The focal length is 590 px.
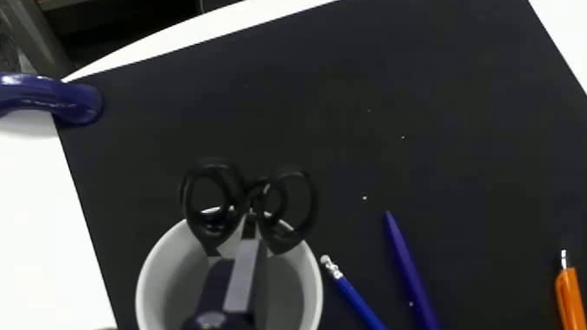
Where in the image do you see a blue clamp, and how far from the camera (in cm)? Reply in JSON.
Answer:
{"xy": [26, 96], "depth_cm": 40.1}

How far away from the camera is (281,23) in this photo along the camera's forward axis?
458mm

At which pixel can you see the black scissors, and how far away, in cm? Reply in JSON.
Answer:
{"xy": [240, 197], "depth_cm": 26.9}

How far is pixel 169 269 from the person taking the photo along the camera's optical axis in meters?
0.295

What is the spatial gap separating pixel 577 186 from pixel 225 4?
0.452 m

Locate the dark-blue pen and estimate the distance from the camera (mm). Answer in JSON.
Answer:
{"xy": [419, 301], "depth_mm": 370}

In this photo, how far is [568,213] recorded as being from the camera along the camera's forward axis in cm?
40.8

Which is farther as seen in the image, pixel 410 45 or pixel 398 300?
pixel 410 45

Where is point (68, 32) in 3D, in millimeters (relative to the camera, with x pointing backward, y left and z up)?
(-893, 331, 195)

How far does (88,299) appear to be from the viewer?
374 mm

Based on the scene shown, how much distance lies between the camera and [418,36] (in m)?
0.459

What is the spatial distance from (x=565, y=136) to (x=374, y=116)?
0.466ft

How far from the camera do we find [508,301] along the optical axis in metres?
0.382

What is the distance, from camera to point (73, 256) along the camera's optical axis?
384 millimetres

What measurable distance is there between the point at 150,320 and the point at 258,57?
0.232 meters

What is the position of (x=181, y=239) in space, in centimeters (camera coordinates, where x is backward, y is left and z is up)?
(-29.3, 5.5, -3.7)

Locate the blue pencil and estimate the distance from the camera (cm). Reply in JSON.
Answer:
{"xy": [376, 321], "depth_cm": 36.7}

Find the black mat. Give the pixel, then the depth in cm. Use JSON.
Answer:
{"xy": [371, 96], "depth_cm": 43.7}

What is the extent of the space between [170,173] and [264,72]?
0.338ft

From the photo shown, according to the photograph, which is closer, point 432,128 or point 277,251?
point 277,251

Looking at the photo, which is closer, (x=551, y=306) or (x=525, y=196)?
(x=551, y=306)

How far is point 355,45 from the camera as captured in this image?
453mm

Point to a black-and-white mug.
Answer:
(289, 297)
